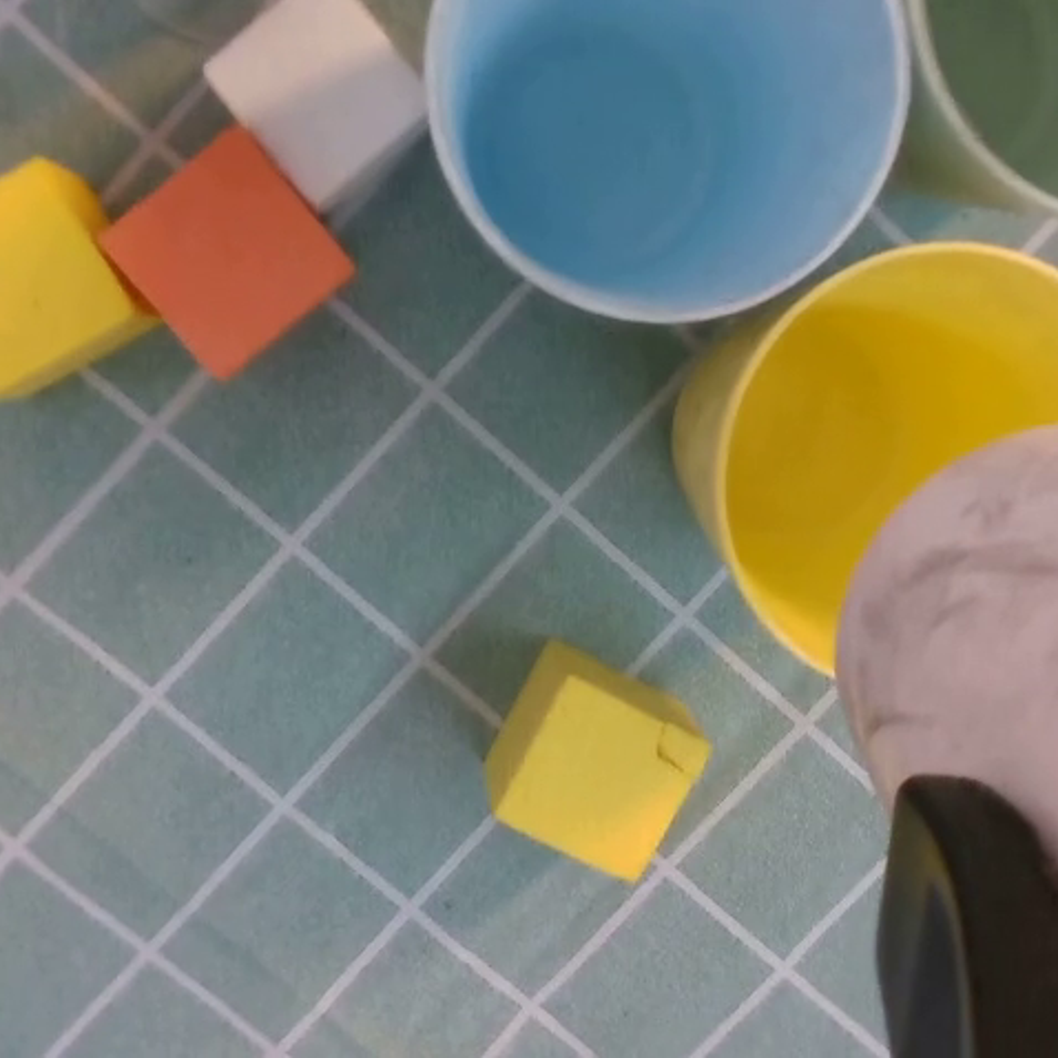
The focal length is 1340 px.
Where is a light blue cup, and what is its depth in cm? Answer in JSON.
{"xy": [669, 131], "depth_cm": 30.1}
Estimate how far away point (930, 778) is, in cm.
11.5
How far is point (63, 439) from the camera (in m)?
0.30
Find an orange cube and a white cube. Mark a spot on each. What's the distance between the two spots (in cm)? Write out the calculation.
Orange cube: at (224, 251), depth ≈ 26.3 cm
White cube: at (322, 91), depth ≈ 26.8 cm
Gap in the image plane ≈ 3.7 cm
Depth gap = 26.8 - 26.3 = 0.5 cm
Distance = √(gap in the image plane² + depth gap²) = √(3.7² + 0.5²) = 3.7 cm
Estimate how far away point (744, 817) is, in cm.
32.6
